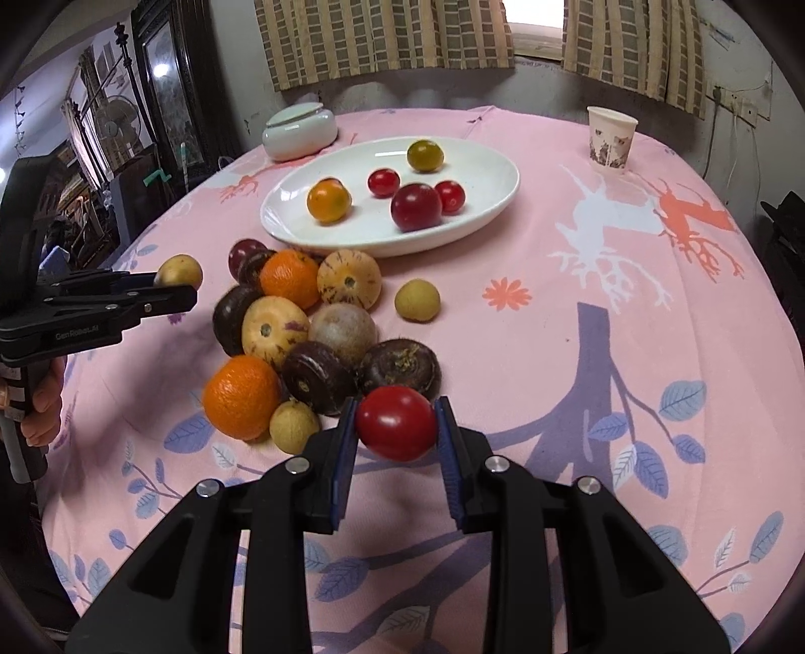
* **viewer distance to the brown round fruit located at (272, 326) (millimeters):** 171
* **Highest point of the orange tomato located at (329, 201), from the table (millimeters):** 40
